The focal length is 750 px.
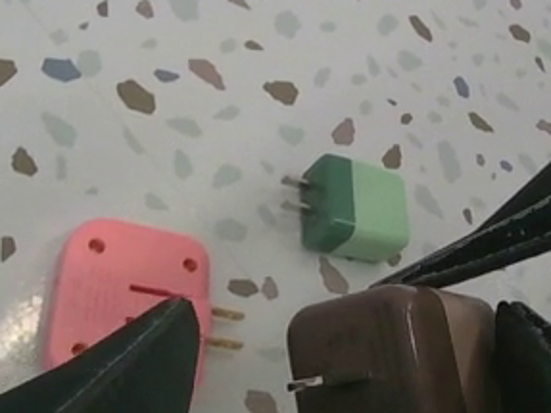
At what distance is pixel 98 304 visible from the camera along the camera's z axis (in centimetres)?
27.6

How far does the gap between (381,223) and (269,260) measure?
0.172 ft

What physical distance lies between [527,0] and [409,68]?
0.16m

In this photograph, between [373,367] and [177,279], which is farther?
[177,279]

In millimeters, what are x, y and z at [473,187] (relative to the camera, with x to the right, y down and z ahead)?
(113, -11, 417)

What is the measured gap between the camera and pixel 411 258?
37.3 cm

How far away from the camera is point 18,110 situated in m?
0.31

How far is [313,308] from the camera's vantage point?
135 mm

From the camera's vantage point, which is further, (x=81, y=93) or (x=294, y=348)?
(x=81, y=93)

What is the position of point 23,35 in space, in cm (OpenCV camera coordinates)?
(-10.4, -7.2, 33.0)

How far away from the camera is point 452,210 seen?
0.40m

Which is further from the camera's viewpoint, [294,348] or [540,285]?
[540,285]

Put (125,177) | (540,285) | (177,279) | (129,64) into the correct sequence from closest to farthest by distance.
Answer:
1. (177,279)
2. (125,177)
3. (129,64)
4. (540,285)

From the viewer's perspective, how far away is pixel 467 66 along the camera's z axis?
46.6cm

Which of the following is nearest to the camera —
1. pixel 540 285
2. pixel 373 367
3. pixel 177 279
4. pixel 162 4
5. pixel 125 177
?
pixel 373 367

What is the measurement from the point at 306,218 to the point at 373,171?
0.126ft

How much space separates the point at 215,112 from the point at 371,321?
245mm

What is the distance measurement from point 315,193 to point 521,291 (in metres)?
0.14

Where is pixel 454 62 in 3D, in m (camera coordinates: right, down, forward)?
(0.113, -0.091, 0.461)

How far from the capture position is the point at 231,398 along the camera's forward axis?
0.981ft

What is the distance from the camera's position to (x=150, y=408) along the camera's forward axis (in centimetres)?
12.0

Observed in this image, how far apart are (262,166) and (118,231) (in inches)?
3.46

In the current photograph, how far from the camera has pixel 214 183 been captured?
340 mm
